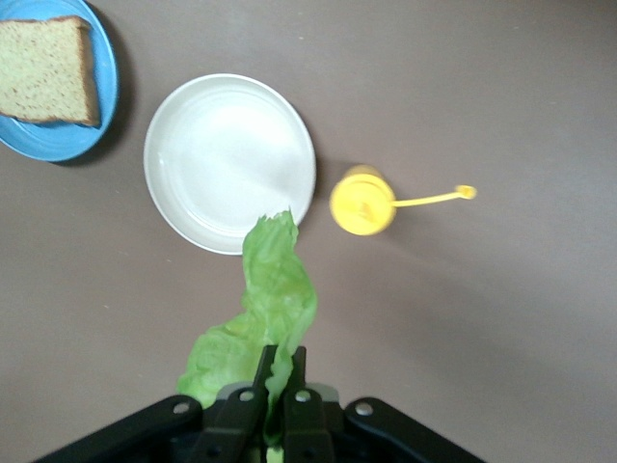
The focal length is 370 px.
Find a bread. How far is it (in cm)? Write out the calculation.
Pixel: (48, 86)
Endpoints: (49, 19), (49, 121)
Span in pixels = 121 - 19 = 102 px
True span ≈ 11.0 cm
Depth = focal length * true span / span in pixels = 370 * 11.0 / 102 = 39.9 cm
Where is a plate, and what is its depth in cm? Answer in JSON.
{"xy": [229, 154], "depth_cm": 43.1}
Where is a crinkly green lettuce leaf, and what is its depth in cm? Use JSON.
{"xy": [280, 298], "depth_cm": 16.4}
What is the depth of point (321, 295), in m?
0.460
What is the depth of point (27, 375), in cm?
57.0
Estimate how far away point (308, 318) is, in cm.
16.0
